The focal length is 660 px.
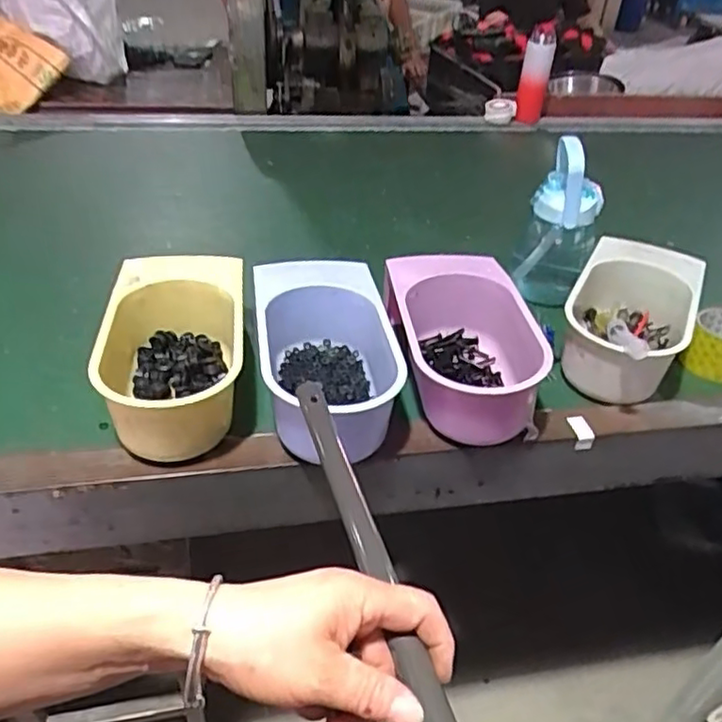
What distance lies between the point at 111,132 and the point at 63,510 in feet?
2.103

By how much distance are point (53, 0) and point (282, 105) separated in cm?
37.7

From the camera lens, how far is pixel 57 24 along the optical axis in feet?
3.439

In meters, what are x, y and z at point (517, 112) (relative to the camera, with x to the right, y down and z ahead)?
(0.327, -0.518, 1.373)

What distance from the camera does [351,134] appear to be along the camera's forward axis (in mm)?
1164

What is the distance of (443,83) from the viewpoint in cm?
158.0

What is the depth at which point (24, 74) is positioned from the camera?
1.122m

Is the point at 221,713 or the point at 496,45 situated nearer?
the point at 221,713

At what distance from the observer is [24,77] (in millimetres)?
1126

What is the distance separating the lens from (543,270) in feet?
3.045

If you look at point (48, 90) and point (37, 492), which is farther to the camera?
point (48, 90)

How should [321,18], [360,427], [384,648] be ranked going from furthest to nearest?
1. [321,18]
2. [360,427]
3. [384,648]

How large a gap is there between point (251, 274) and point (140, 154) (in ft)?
1.288

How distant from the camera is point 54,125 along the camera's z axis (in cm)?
102.7

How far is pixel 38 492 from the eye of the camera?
1.969 ft

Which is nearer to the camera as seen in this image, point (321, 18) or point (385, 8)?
point (321, 18)

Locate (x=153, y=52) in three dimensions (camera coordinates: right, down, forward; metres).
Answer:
(-0.365, -0.542, 1.157)

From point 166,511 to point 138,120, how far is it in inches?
27.43

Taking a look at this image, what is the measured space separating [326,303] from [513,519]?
1.092 ft

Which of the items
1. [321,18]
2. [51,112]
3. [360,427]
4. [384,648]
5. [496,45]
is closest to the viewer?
[384,648]

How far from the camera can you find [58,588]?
335 millimetres

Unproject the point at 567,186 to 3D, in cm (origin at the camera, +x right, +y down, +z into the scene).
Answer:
(25.8, -21.8, 82.0)

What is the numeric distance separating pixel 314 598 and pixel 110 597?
10.1 cm
